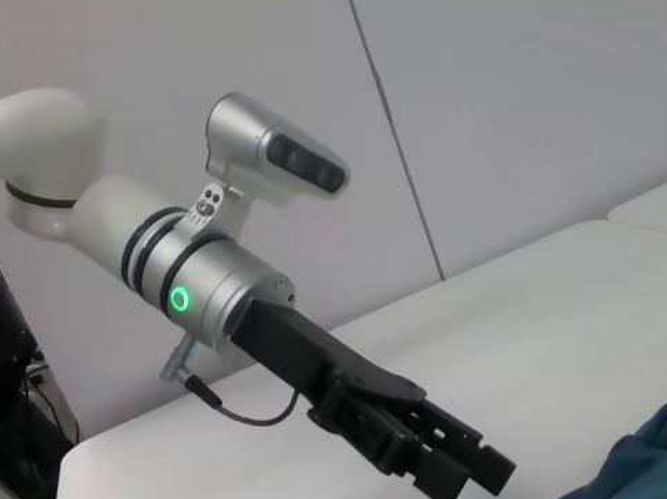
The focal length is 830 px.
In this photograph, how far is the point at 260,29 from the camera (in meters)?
0.79

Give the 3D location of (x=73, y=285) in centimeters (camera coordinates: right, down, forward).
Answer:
(-24.5, 3.5, 79.9)

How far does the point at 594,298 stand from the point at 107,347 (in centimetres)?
46.1

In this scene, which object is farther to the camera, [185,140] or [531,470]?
[185,140]

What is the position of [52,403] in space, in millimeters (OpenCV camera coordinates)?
(-487, 269, 1467)

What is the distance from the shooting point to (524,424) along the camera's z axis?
21.56 inches

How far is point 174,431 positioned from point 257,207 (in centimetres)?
22.8

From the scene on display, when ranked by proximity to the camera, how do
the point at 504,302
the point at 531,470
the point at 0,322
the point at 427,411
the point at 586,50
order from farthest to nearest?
the point at 0,322
the point at 586,50
the point at 504,302
the point at 531,470
the point at 427,411

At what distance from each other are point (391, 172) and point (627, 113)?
0.891 feet

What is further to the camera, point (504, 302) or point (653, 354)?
point (504, 302)

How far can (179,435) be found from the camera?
29.31 inches

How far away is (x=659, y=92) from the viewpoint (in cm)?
90.2

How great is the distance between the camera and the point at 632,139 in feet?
2.97

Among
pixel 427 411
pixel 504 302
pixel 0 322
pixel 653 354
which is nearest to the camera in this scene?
pixel 427 411

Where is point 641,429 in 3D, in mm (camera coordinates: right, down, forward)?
(182, 106, 485)

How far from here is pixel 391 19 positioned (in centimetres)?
81.5

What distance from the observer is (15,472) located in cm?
141.0

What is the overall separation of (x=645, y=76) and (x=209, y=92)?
1.524 feet

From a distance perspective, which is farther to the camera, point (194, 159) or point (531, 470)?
point (194, 159)

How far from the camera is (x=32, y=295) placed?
79.2 centimetres

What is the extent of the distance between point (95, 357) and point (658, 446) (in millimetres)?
547

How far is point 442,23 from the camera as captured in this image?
0.83 metres

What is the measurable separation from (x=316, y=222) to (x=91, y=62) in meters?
0.26
